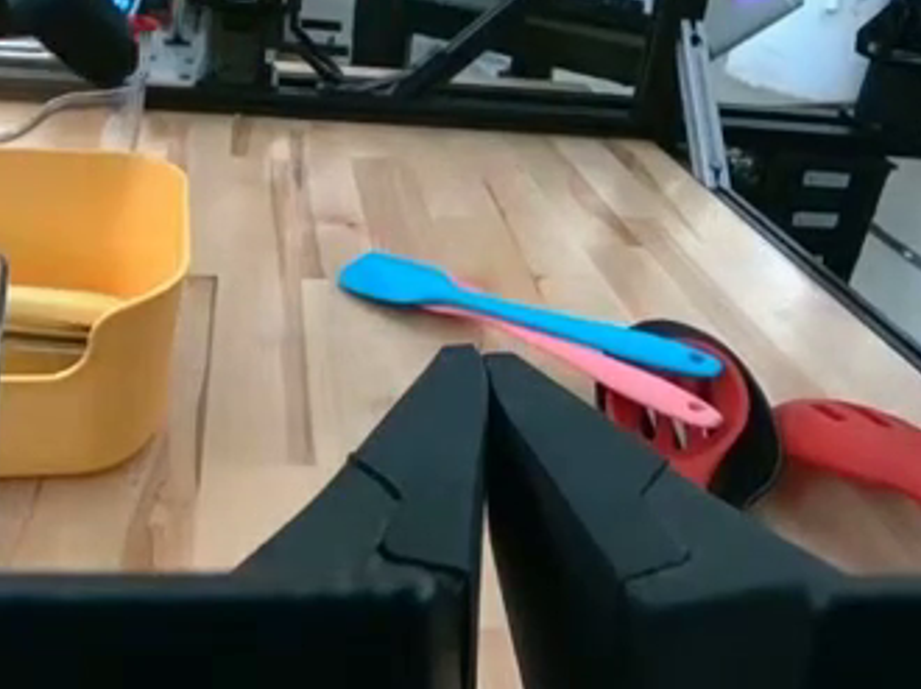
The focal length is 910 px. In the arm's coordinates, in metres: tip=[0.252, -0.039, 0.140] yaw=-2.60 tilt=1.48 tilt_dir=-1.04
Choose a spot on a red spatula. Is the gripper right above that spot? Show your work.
Red spatula: at (852, 442)
Going straight down, the gripper lands: below the image
Gap right in the image ≈ 0.193 m
Gap up in the image ≈ 0.204 m
Image right, in the arm's axes = (cos(yaw), sin(yaw)) = (cos(-2.60), sin(-2.60)) = (-0.857, -0.516)
Image up, in the arm's axes = (-sin(yaw), cos(yaw)) = (0.516, -0.857)
Move = gap right × image right + gap up × image up = 0.193 × (-0.857, -0.516) + 0.204 × (0.516, -0.857) = (-0.060, -0.274) m
Target = tip + move = (0.252, -0.039) + (-0.060, -0.274) = (0.192, -0.313) m
Length of the move = √((-0.060)² + (-0.274)²) = 0.280 m
Lined up (within 0.02 m)? 0.280 ≥ 0.02, so no
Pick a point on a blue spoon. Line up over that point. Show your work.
Blue spoon: at (394, 280)
Going straight down, the gripper lands: below the image
Gap right in the image ≈ 0.007 m
Gap up in the image ≈ 0.346 m
Image right, in the arm's axes = (cos(yaw), sin(yaw)) = (cos(-2.60), sin(-2.60)) = (-0.857, -0.516)
Image up, in the arm's axes = (-sin(yaw), cos(yaw)) = (0.516, -0.857)
Move = gap right × image right + gap up × image up = 0.007 × (-0.857, -0.516) + 0.346 × (0.516, -0.857) = (0.173, -0.300) m
Target = tip + move = (0.252, -0.039) + (0.173, -0.300) = (0.425, -0.339) m
Length of the move = √(0.173² + (-0.300)²) = 0.346 m
Lined up already (within 0.02 m)? 0.346 ≥ 0.02, so no
